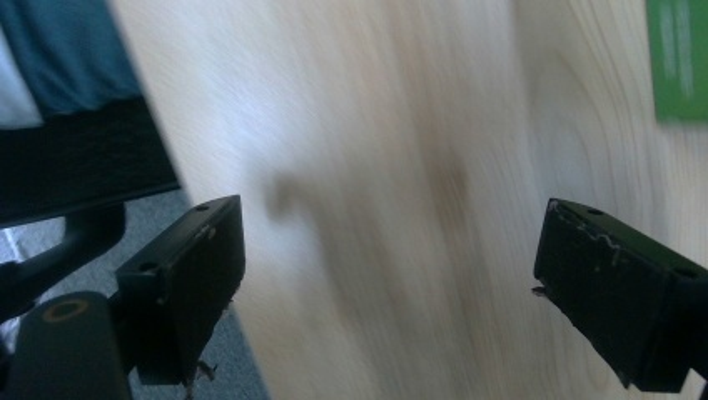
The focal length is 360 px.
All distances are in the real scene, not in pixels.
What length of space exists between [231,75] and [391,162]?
0.201 feet

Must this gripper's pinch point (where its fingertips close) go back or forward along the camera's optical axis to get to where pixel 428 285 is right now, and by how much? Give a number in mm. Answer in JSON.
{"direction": "forward", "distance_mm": 25}

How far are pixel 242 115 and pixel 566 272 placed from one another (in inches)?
4.17

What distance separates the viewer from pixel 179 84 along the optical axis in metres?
0.121

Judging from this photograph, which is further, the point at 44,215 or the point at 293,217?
the point at 44,215

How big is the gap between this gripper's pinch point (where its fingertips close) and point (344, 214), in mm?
22

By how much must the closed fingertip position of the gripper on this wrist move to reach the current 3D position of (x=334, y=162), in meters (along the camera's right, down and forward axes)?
(-0.015, -0.019, 0.014)

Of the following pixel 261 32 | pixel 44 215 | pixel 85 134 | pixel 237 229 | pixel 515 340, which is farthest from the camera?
pixel 44 215

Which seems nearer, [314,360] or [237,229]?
[237,229]

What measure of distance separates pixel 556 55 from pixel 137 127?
25.6cm

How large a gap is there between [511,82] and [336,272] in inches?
3.55

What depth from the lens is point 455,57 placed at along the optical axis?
119 millimetres

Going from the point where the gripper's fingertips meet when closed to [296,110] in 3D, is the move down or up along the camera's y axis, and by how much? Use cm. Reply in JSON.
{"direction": "up", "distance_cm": 3.7}

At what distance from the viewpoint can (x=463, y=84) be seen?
0.396 ft

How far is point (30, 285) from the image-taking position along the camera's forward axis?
0.901 ft

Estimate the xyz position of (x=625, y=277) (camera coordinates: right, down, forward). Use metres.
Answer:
(0.051, 0.015, 0.068)

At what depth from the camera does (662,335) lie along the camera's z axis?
0.062 m

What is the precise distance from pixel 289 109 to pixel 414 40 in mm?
47

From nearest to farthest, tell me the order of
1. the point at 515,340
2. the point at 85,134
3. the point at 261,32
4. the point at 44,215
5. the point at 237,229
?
the point at 237,229
the point at 261,32
the point at 515,340
the point at 85,134
the point at 44,215

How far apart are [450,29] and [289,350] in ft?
0.430

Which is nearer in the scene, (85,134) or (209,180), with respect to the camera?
(209,180)

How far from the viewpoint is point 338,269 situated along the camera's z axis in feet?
0.444

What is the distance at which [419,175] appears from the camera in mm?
128

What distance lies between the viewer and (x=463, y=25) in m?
0.117

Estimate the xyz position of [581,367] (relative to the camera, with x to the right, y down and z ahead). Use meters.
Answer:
(0.091, 0.067, 0.144)

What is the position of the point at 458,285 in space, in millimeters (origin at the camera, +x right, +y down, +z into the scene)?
(40, 33, 137)

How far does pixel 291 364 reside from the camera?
145mm
